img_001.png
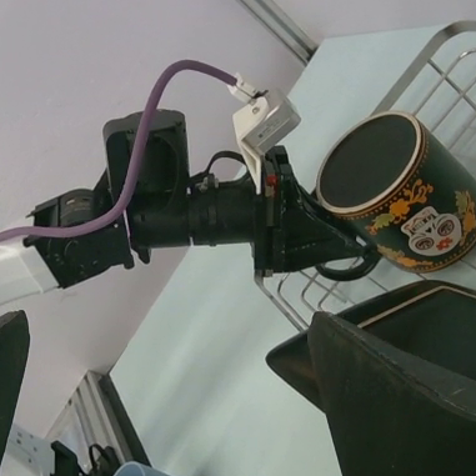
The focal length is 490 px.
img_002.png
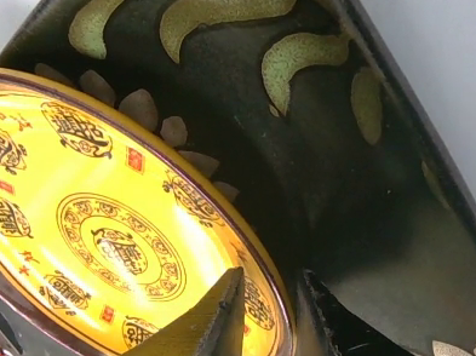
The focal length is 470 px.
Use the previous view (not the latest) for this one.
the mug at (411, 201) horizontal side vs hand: Right
